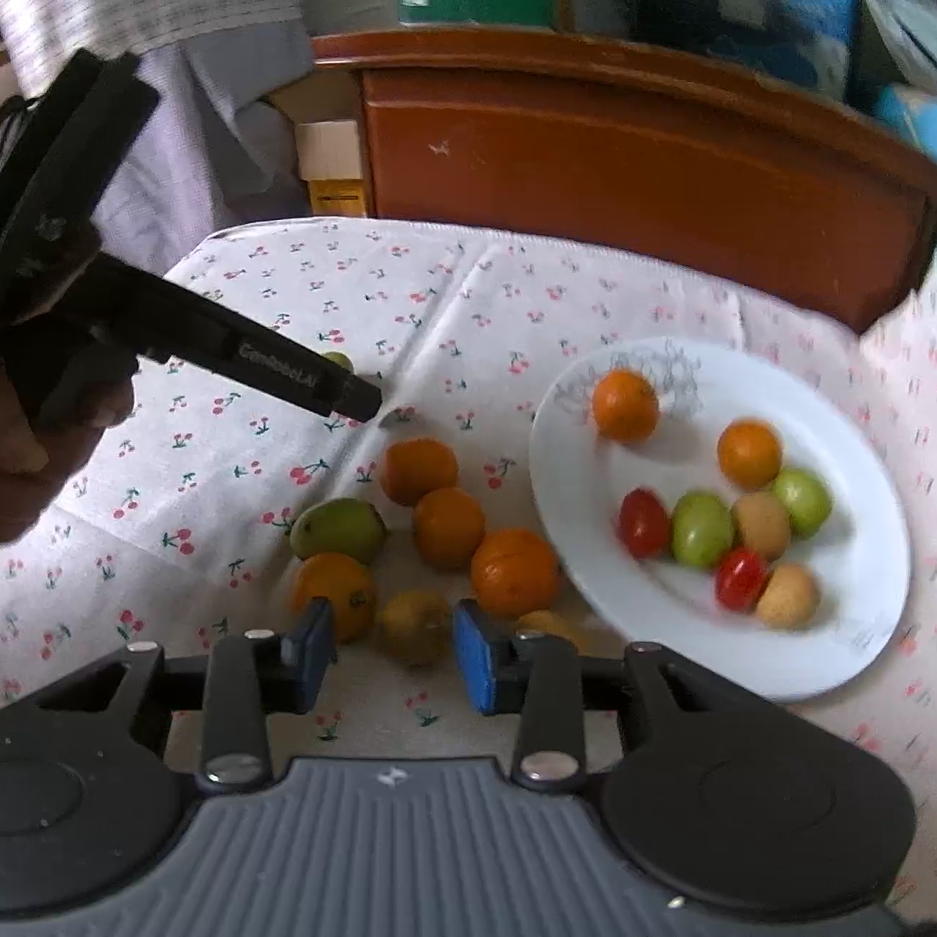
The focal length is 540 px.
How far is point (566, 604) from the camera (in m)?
0.20
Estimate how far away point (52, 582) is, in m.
0.22
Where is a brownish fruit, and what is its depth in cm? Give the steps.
Position in the image: (416, 625)
Edge pixels: (414, 589), (414, 667)
Size in the image = 667 − 589 = 78 px
Real size ≈ 2.7 cm
Distance from the camera = focal length × real size ÷ size in the image = 540 × 2.7 ÷ 78 = 18.7 cm
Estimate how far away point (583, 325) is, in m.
0.31
